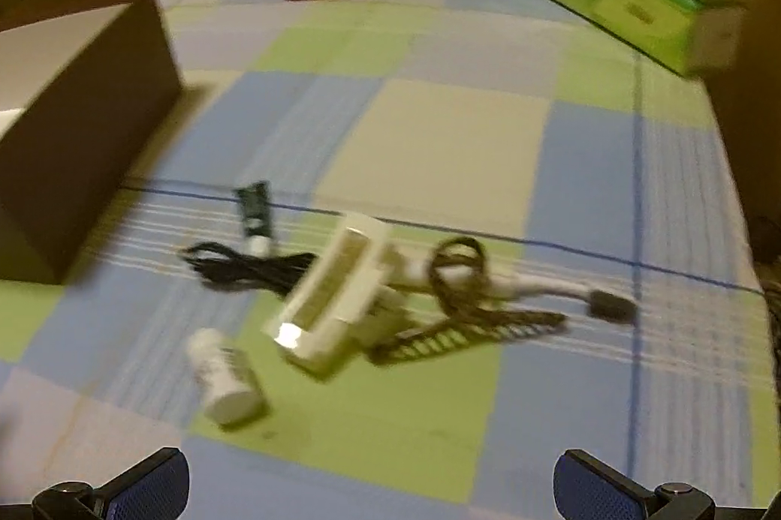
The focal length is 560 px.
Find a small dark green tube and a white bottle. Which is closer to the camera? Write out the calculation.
Small dark green tube: at (254, 209), depth ≈ 37.1 cm
White bottle: at (227, 374), depth ≈ 27.4 cm
Depths: 27.4 < 37.1
Answer: white bottle
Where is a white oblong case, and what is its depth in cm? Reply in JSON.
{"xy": [336, 289], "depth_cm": 29.7}
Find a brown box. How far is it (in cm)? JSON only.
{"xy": [21, 220], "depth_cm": 30.9}
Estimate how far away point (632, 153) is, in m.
0.390
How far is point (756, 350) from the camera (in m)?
0.283
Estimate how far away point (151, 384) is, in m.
0.305
